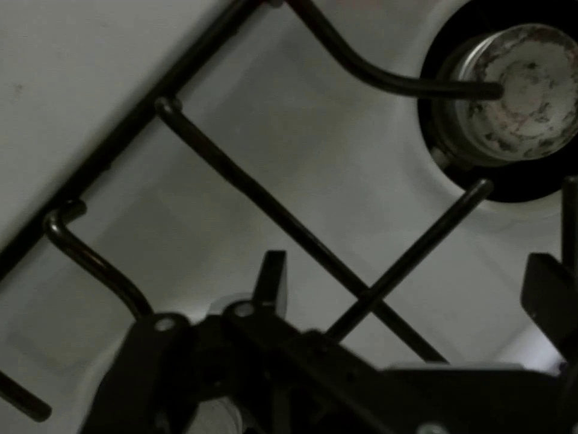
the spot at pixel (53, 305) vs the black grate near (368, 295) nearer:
the black grate near (368, 295)
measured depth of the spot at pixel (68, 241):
159 millimeters
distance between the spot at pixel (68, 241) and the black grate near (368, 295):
110 millimeters
